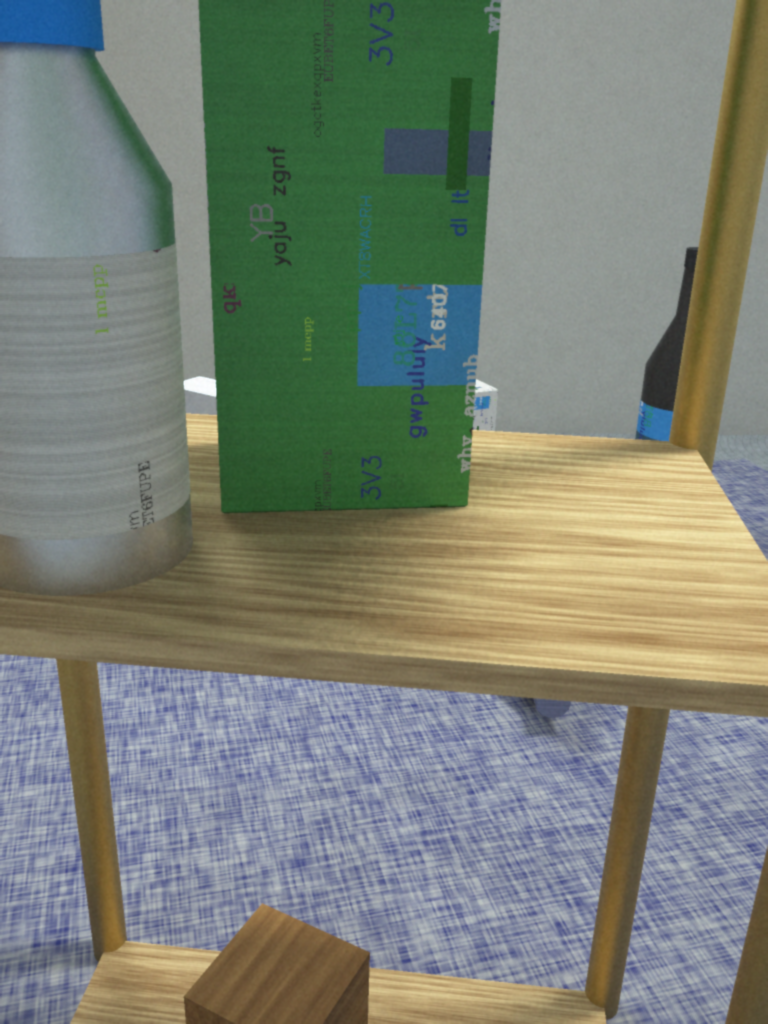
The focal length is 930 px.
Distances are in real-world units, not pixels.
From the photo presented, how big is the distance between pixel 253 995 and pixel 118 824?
0.215m

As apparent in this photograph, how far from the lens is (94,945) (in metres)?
0.477

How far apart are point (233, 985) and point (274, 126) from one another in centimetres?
33.9

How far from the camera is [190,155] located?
11.923 ft

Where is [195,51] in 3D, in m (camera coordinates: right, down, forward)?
(-0.710, -1.736, 3.494)

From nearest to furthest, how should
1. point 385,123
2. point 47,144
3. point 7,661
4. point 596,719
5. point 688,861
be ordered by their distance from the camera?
point 47,144
point 385,123
point 688,861
point 596,719
point 7,661

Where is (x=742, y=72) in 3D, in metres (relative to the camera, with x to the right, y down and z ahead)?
(0.114, -0.140, 0.295)

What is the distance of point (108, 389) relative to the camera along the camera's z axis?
0.691 feet

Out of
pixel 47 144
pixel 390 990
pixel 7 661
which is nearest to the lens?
pixel 47 144

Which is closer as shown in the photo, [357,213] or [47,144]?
[47,144]

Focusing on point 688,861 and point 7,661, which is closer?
point 688,861

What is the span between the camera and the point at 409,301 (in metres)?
0.257

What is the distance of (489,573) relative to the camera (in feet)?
0.797

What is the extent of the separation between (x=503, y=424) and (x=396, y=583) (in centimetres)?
395.2

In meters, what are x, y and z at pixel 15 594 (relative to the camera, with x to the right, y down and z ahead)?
(-0.090, 0.020, 0.225)

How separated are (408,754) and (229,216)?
1.557 feet

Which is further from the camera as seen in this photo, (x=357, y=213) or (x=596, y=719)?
(x=596, y=719)

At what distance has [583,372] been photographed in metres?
4.057

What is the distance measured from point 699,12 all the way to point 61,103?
400.5cm

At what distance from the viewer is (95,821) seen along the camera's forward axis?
44.3cm

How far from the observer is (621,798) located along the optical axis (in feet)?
1.341

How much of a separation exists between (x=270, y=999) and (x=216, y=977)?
1.04 inches

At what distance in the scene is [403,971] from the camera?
18.49 inches
